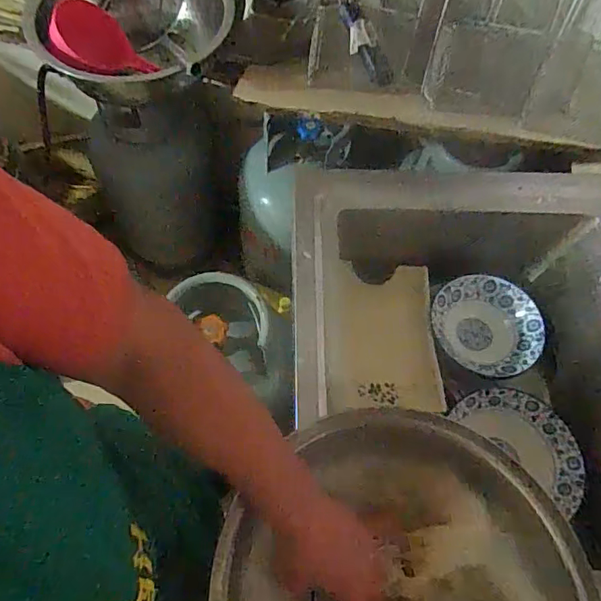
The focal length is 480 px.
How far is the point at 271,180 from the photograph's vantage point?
112.0 centimetres

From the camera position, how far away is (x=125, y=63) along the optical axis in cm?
96.5

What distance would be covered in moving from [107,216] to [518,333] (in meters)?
1.019

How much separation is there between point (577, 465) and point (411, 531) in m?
0.429

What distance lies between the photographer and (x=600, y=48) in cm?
96.5

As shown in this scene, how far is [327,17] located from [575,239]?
23.29 inches

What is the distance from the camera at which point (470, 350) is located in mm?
923

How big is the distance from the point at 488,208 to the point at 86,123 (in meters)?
1.182

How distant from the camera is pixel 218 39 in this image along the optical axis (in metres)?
1.003

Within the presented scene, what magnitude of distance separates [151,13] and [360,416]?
999mm

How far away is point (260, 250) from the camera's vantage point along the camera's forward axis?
123.7cm

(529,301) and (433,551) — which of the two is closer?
(433,551)

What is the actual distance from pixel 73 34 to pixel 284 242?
2.068ft

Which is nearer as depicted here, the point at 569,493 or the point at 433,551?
the point at 433,551

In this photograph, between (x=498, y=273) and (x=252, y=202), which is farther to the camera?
(x=252, y=202)

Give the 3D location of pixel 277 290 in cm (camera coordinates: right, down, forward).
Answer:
(-6.6, -2.8, 126.1)

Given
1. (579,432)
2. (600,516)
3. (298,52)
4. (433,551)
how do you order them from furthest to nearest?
1. (298,52)
2. (579,432)
3. (600,516)
4. (433,551)

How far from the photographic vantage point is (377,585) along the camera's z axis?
49.5 centimetres

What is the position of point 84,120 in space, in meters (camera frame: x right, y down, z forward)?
(-0.656, -0.543, 1.394)

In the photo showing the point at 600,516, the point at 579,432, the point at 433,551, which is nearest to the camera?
the point at 433,551

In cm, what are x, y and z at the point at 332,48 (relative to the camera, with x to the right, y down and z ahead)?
(5.8, -49.2, 95.0)

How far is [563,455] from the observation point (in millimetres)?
828

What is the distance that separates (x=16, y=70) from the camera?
1285mm
